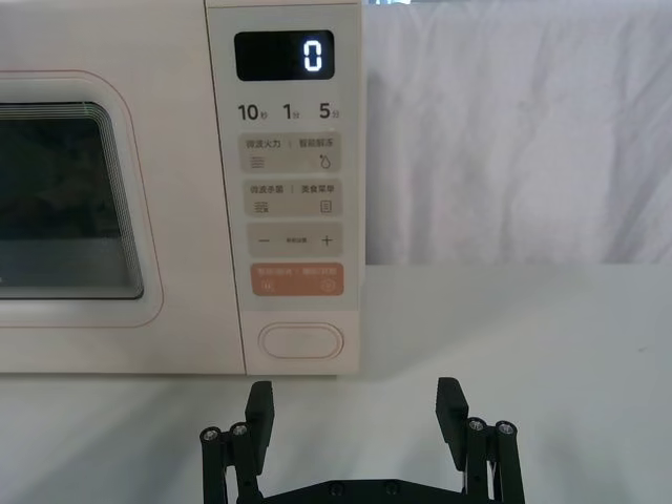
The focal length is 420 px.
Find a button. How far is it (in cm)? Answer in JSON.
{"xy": [301, 342], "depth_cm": 28.2}
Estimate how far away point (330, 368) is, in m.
0.290
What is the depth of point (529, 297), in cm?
42.5
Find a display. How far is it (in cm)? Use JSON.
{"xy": [285, 54], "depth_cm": 21.6}
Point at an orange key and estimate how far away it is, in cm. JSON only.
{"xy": [297, 280], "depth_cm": 26.4}
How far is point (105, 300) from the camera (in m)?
0.277
